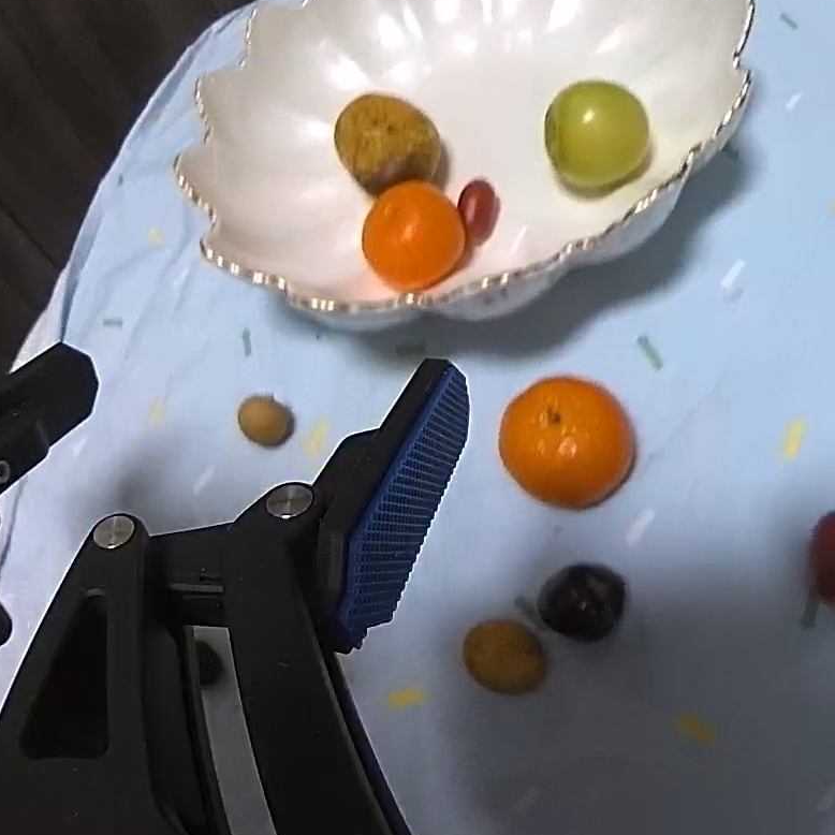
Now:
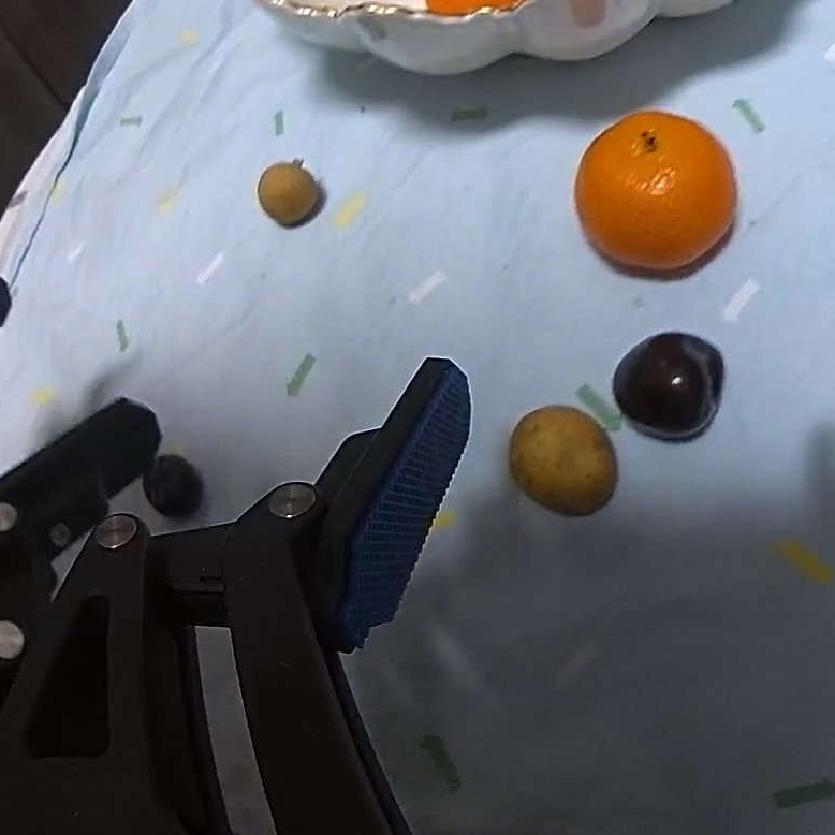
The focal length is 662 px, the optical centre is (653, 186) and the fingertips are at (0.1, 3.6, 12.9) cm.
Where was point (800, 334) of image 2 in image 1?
[691, 554]
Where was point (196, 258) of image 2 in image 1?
[190, 468]
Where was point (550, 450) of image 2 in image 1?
[492, 657]
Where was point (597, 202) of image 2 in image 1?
[516, 460]
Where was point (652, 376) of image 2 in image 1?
[566, 601]
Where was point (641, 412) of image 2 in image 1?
[560, 625]
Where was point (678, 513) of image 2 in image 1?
[596, 691]
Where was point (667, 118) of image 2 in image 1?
[570, 384]
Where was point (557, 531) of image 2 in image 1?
[503, 706]
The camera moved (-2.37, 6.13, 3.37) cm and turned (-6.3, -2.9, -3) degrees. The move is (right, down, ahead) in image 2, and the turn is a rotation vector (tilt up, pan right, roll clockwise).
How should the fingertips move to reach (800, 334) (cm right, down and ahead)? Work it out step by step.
Match in image 1: (691, 554)
Lens distortion: too large to triangulate
Depth by eye ≈ 17.7 cm
Right of the camera ≈ 4.1 cm
Down from the camera ≈ 4.1 cm
Offset = (right, down, depth) - fingertips = (4.1, 4.1, 17.7) - (0.1, 3.6, 12.9) = (4.0, 0.5, 4.8) cm
Would the fingertips close on that exact spot? no
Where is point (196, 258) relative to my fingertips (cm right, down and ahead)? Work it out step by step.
Match in image 1: (190, 468)
Lens distortion: too large to triangulate
Depth by eye ≈ 20.8 cm
Right of the camera ≈ -17.5 cm
Down from the camera ≈ 2.7 cm
Offset = (right, down, depth) - fingertips = (-17.5, 2.7, 20.8) - (0.1, 3.6, 12.9) = (-17.6, -0.9, 7.9) cm
Would the fingertips close on that exact spot? no
